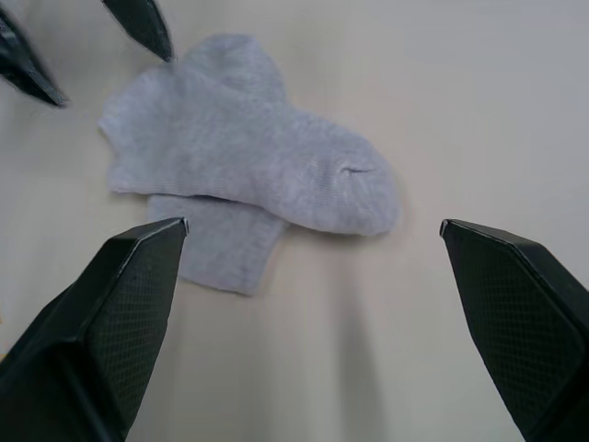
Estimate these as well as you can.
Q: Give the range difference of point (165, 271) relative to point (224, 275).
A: -77 mm
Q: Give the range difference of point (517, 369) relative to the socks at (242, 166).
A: -103 mm
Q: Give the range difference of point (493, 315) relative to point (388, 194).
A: -85 mm
